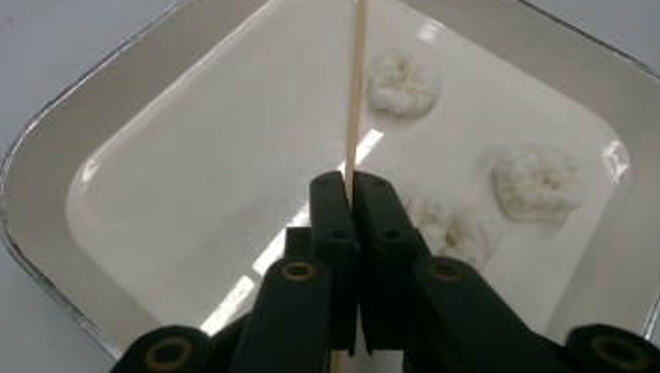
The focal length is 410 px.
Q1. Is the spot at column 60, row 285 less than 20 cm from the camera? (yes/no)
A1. Yes

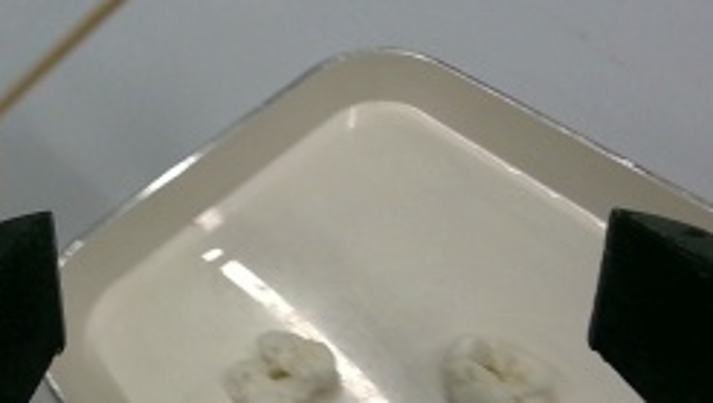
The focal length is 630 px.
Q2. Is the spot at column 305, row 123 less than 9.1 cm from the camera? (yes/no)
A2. No

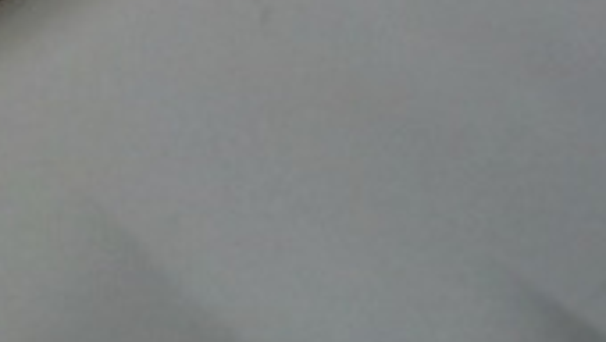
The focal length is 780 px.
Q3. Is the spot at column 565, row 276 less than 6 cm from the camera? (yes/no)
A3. No

